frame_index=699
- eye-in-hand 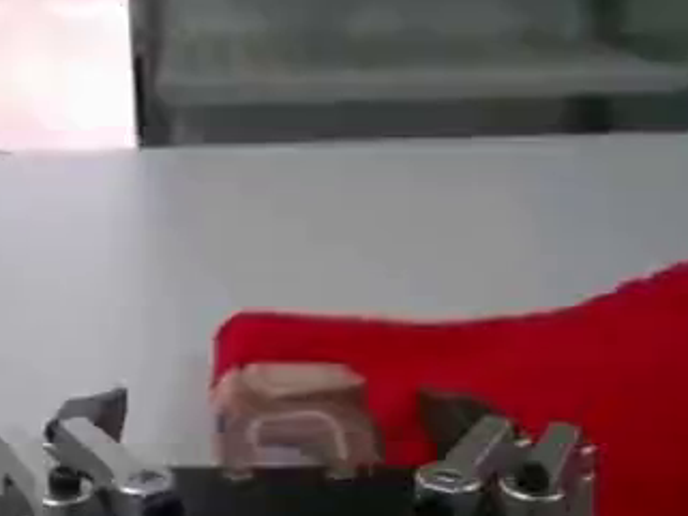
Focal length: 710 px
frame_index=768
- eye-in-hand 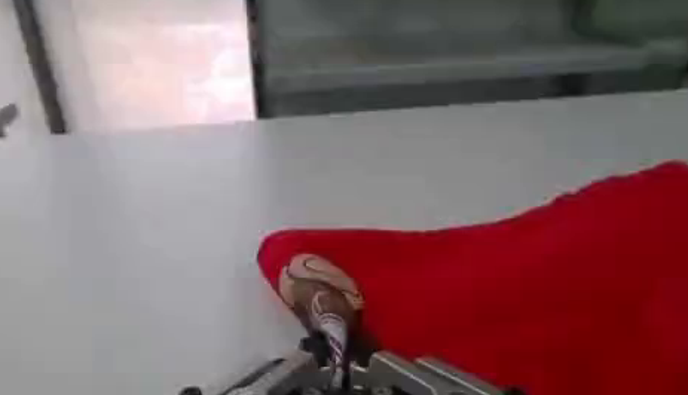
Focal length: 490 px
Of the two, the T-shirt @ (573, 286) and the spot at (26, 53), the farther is the spot at (26, 53).
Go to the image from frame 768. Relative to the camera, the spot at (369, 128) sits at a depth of 54 cm.
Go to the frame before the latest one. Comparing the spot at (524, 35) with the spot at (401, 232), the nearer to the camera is the spot at (401, 232).
